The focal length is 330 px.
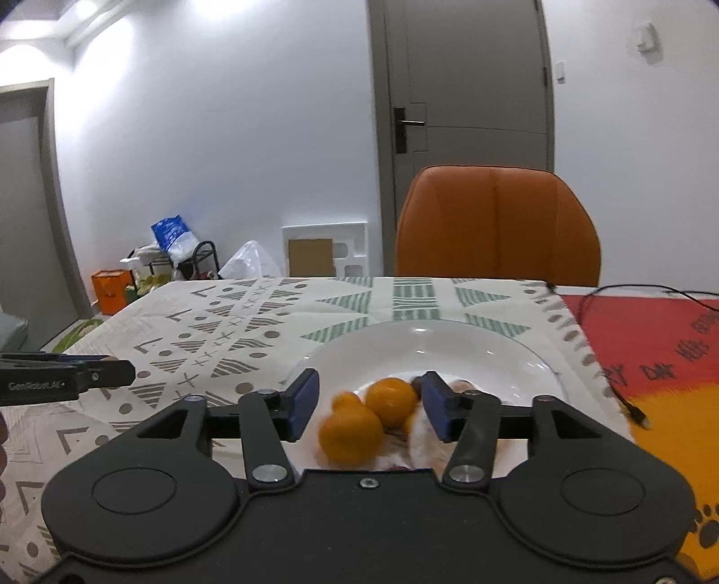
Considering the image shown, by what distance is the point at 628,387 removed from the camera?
9.70 inches

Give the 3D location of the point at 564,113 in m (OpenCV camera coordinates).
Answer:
(0.893, -0.842, 1.180)

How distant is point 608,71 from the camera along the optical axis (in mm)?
735

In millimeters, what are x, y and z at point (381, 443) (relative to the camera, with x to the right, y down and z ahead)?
(8, 94, 202)

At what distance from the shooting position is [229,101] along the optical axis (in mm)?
1469

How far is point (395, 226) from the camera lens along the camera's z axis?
5.428ft

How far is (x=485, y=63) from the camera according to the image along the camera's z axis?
1246 mm

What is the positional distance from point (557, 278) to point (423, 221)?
33.5cm

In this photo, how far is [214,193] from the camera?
5.587 feet

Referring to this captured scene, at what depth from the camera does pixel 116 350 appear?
347 mm

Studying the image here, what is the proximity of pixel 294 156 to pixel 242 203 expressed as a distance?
0.398 m

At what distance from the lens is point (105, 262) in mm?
2002

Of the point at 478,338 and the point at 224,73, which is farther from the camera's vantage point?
the point at 224,73

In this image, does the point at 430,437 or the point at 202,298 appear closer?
the point at 430,437

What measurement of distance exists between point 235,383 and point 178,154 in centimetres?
190.6

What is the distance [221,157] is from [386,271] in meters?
1.116

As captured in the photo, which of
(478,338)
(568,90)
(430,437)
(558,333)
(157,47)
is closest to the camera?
(430,437)

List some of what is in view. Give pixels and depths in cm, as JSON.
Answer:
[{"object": "blurred orange", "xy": [351, 434], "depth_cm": 19.3}, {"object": "red mat", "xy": [652, 333], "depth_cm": 31.8}]
